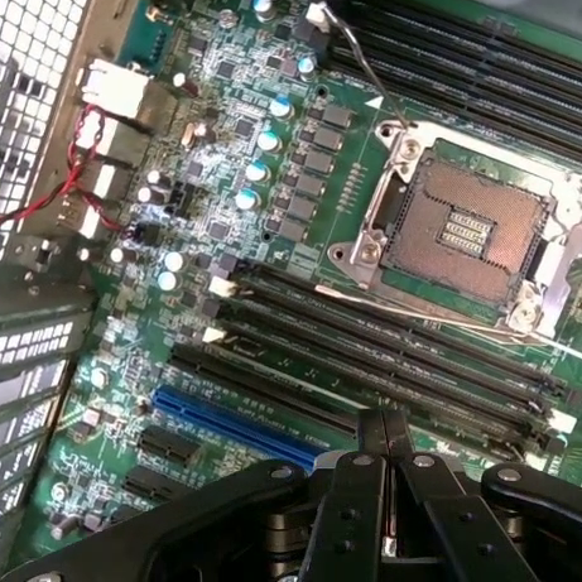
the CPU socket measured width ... 6 cm
